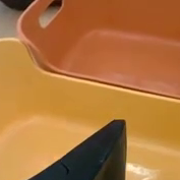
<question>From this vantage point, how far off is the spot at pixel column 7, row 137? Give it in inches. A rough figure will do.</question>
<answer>It's about 12 in away.</answer>
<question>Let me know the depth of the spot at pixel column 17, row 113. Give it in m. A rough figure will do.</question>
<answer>The spot at pixel column 17, row 113 sits about 0.30 m away.</answer>
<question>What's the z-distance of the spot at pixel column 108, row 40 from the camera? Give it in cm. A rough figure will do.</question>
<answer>Close to 39 cm.</answer>
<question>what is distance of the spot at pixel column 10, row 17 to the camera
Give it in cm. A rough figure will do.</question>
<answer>Roughly 45 cm from the viewpoint.</answer>
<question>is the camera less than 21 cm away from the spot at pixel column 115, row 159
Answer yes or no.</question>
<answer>Yes.</answer>
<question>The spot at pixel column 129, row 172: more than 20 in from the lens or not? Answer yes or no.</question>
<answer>No.</answer>
